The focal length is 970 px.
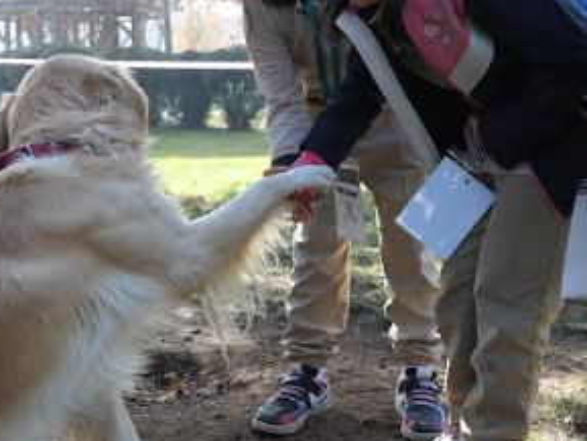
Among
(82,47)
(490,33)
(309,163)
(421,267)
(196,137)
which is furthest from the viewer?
(82,47)

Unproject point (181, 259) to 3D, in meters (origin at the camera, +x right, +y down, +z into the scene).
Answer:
(-0.35, 0.12, 3.01)

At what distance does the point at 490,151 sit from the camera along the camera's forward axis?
2752 mm

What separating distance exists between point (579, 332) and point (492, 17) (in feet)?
8.75

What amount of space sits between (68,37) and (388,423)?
25.9 meters

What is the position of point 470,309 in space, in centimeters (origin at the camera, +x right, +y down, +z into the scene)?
(56, 28, 310)

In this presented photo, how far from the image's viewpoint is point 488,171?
288 centimetres

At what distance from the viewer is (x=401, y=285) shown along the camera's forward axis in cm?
381

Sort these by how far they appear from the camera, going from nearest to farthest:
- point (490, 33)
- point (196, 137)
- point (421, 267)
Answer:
1. point (490, 33)
2. point (421, 267)
3. point (196, 137)

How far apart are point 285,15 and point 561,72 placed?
139cm

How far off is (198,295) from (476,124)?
1.03 metres

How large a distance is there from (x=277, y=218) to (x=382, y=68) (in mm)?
587

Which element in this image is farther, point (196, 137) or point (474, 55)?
point (196, 137)

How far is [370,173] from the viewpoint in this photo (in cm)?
376

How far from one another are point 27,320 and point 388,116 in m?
1.54

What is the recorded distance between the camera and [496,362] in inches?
113

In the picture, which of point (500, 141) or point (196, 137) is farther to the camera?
point (196, 137)

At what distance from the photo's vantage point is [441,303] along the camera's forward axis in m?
3.20

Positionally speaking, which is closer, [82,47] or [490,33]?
[490,33]

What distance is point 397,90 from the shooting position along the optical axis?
9.64 feet

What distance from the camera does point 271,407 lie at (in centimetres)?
375

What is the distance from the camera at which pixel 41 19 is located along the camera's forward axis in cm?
2835

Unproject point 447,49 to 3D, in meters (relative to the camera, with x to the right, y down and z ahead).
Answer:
(0.43, -0.47, 2.67)
